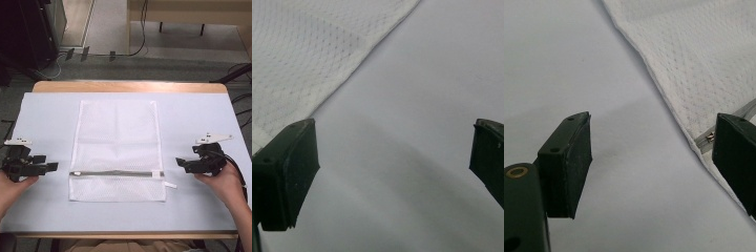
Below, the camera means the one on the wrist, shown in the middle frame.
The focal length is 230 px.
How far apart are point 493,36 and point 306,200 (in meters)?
0.175

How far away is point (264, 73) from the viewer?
0.174 meters

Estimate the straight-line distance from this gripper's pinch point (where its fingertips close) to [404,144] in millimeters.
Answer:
29

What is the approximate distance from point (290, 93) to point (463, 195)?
5.13 inches

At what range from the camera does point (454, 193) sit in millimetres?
124

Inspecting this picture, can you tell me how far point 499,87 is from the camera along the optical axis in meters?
0.151

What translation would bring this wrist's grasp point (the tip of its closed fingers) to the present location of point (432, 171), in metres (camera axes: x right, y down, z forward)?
(0.020, 0.020, 0.019)

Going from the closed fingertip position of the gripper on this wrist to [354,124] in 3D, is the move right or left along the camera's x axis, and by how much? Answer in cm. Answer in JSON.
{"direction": "left", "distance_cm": 2.6}

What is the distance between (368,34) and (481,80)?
0.093 metres

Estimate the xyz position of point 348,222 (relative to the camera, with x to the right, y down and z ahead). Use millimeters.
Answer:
(-16, 52, 123)

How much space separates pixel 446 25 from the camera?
0.595 feet

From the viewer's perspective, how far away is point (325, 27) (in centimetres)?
18.7

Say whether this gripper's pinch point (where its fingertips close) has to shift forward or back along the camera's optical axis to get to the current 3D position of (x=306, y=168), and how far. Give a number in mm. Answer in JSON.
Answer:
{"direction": "back", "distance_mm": 27}

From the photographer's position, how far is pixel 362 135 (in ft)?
0.478

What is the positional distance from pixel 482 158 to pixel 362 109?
8.6 centimetres

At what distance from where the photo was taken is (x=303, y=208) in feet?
0.423

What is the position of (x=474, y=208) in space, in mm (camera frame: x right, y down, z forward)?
(51, 44, 120)

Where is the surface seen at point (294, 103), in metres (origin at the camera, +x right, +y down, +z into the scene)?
(-0.057, -0.016, 0.158)

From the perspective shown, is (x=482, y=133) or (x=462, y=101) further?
(x=462, y=101)

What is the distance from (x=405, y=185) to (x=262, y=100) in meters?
0.115

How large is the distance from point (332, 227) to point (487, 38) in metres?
0.170

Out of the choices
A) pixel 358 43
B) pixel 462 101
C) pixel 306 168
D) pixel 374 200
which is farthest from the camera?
pixel 358 43

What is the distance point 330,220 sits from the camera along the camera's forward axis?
0.124 meters

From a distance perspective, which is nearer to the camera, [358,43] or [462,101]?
[462,101]

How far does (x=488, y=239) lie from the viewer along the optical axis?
0.370ft

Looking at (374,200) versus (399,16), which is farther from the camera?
(399,16)

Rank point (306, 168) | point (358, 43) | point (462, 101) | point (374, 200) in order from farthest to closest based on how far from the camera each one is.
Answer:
point (358, 43) > point (462, 101) > point (374, 200) > point (306, 168)
